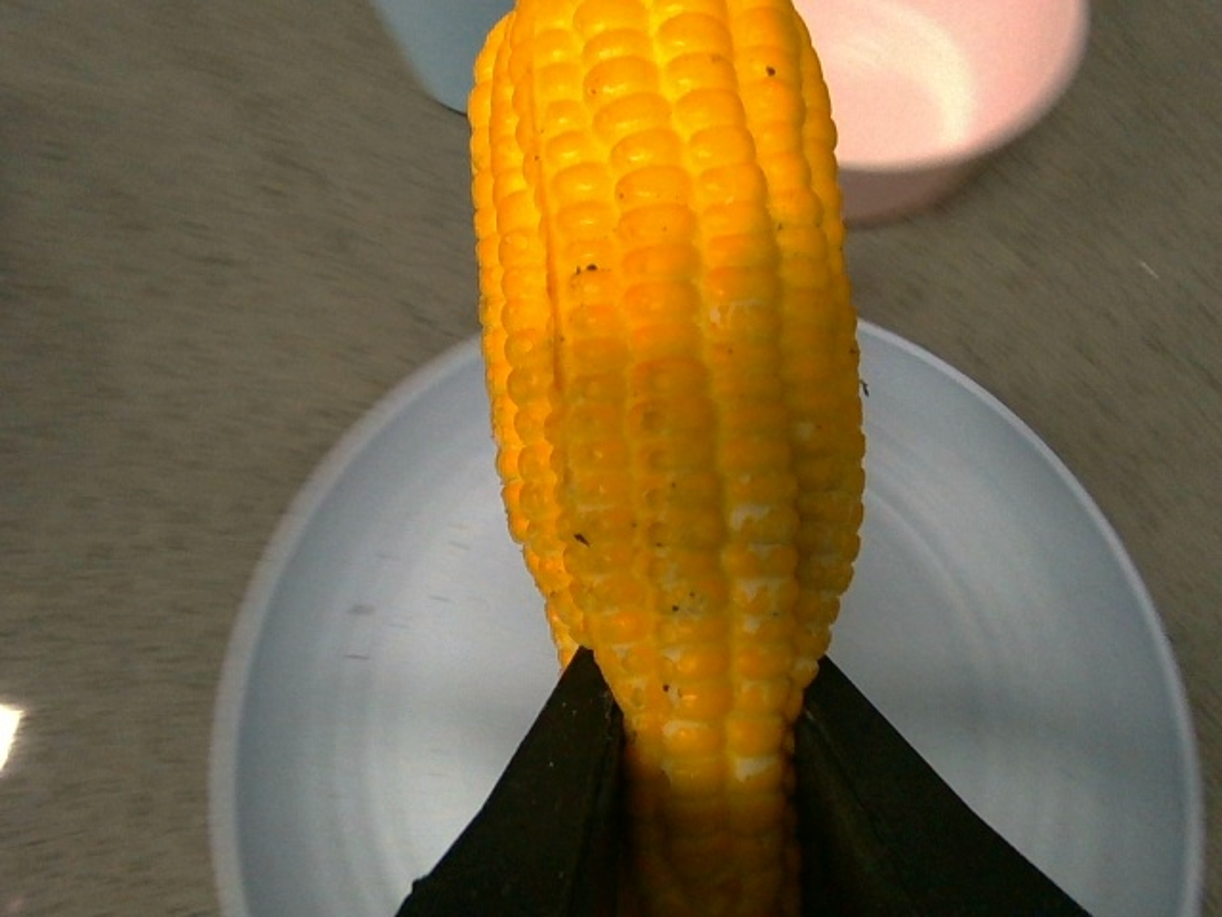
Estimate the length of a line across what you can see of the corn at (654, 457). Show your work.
Real span: about 4.3 cm
Edge pixels: (499, 468), (861, 443)
Span in pixels = sqrt((861 - 499)^2 + (468 - 443)^2) = 363 px
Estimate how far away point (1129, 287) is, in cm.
23.4
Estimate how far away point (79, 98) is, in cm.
29.7
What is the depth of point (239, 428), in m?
0.245
